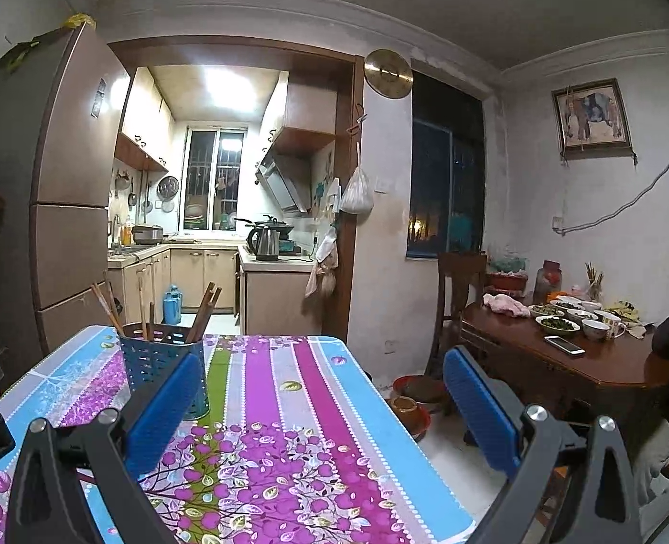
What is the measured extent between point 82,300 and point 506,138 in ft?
9.88

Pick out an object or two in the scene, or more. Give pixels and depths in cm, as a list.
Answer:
- holder (155, 361): 37.0 cm

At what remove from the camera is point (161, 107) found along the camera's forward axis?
2248mm

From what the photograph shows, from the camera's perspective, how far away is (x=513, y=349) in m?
0.82

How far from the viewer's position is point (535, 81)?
1.53 metres

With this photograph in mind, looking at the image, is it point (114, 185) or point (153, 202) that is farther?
point (153, 202)

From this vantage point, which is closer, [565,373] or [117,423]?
[117,423]

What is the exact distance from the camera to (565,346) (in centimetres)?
70.2

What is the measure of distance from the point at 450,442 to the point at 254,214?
10.599 feet

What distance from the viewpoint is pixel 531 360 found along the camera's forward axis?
737 millimetres

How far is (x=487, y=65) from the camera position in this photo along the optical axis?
174.7 cm

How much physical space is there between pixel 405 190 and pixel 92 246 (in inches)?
68.02

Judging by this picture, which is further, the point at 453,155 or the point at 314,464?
the point at 453,155

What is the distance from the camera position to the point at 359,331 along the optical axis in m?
1.75

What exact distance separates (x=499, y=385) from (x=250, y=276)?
176.2 centimetres

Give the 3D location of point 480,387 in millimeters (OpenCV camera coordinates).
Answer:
(50, 39, 86)

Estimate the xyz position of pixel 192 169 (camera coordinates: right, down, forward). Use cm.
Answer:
(-179.6, -130.3, 325.0)

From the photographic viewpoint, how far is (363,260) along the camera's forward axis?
1685mm
